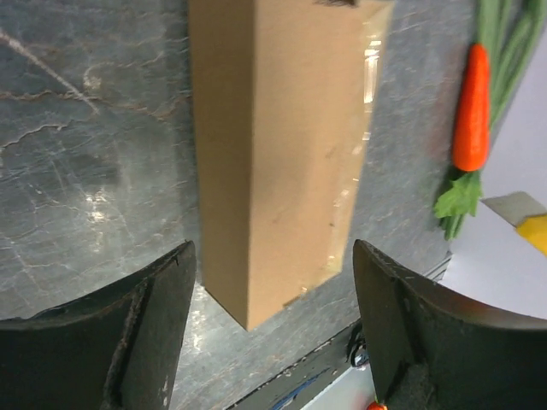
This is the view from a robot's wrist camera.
The camera sees the dark grey stone-patterned bench near (94,201) at a depth of 6.3 inches.
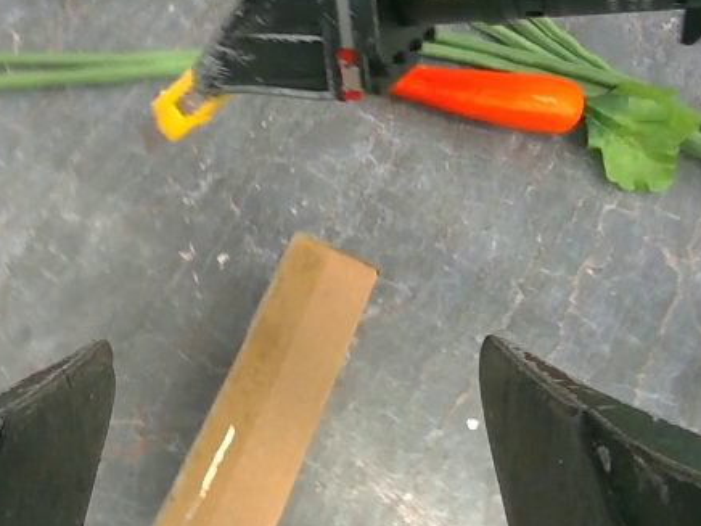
The camera sees the spot at (524,132) at a depth of 21.0 inches.
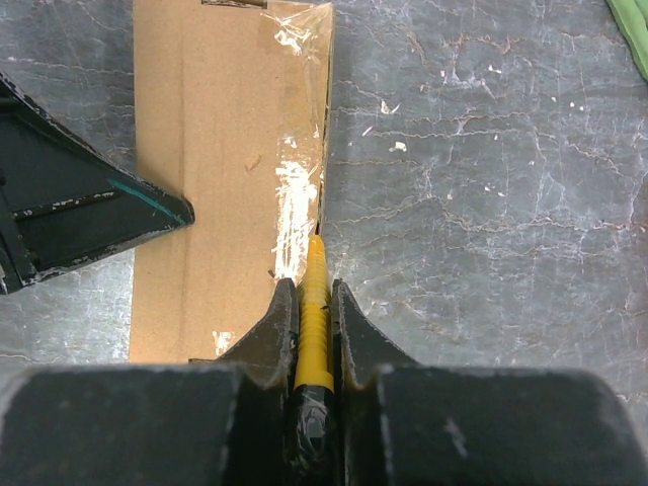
The camera sees the yellow utility knife near (314,293) at a depth of 5.1 inches.
